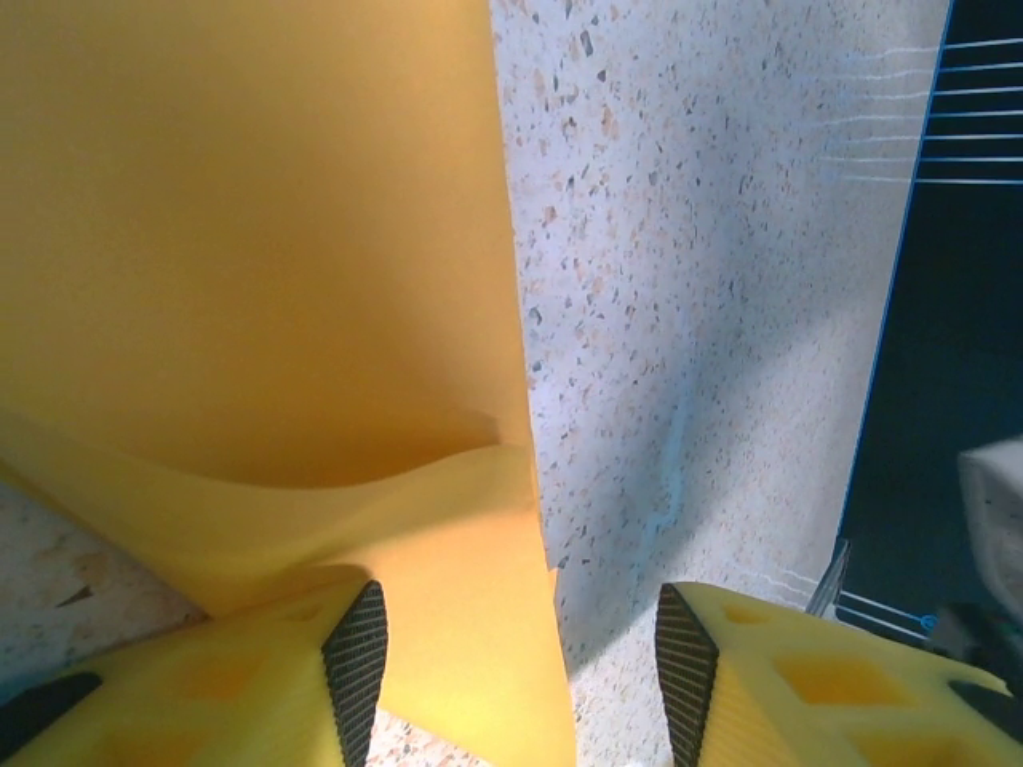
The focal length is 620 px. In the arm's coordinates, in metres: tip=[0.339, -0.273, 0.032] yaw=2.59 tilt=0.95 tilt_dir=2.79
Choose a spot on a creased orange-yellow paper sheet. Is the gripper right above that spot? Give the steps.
Creased orange-yellow paper sheet: pixel (264, 379)
Spot straight below the gripper: (428, 567)
Gap right in the image ≈ -0.024 m
Gap up in the image ≈ 0.038 m
Image right, in the arm's axes = (cos(yaw), sin(yaw)) = (cos(2.59), sin(2.59)) = (-0.852, 0.524)
Image up, in the arm's axes = (-sin(yaw), cos(yaw)) = (-0.524, -0.852)
Move = gap right × image right + gap up × image up = -0.024 × (-0.852, 0.524) + 0.038 × (-0.524, -0.852) = (0.001, -0.045) m
Goal = tip + move = (0.339, -0.273) + (0.001, -0.045) = (0.340, -0.318) m
Distance to move = √(0.001² + (-0.045)²) = 0.045 m
Lined up (within 0.02 m)? 0.045 ≥ 0.02, so no
